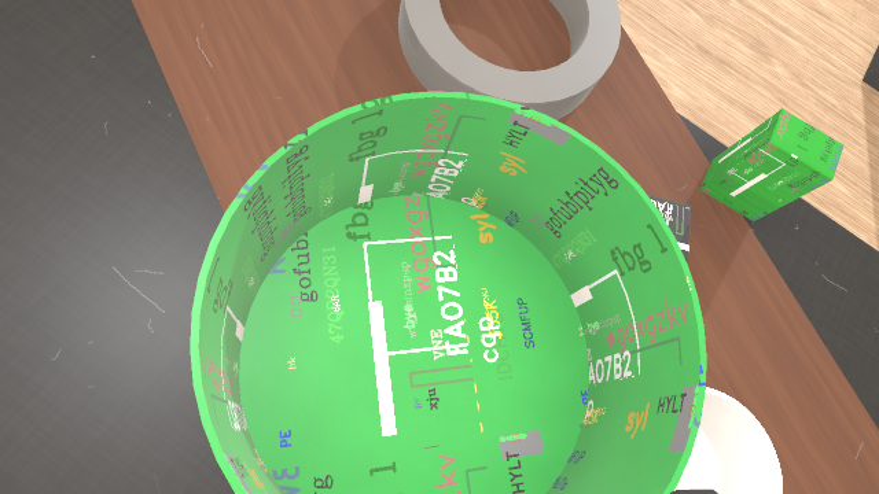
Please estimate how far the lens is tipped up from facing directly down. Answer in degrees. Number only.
21
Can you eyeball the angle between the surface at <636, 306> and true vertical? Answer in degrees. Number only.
0
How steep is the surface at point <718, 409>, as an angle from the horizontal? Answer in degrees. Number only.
84
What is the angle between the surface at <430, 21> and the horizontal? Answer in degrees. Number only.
0
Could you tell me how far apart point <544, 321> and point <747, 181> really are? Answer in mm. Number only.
121
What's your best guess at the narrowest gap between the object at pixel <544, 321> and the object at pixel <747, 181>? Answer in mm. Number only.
94
